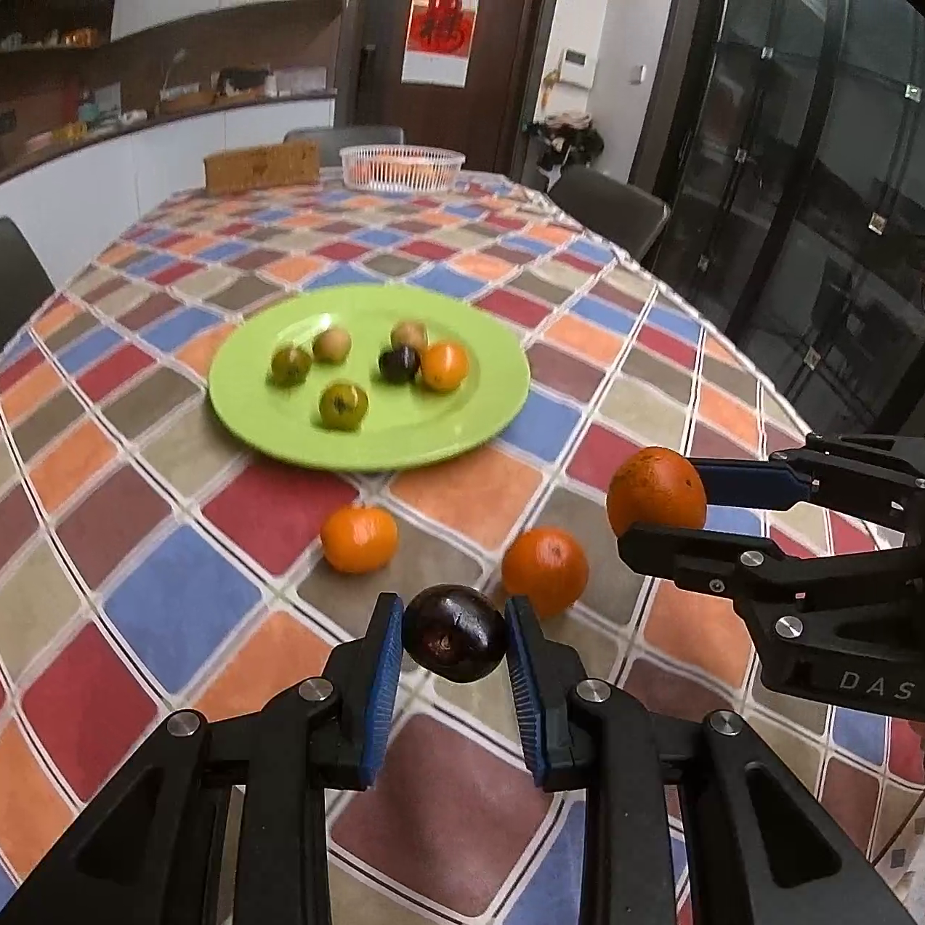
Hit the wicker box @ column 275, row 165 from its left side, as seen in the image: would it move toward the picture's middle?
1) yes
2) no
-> 1)
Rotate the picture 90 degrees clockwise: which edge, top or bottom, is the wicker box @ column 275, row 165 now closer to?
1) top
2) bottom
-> 1)
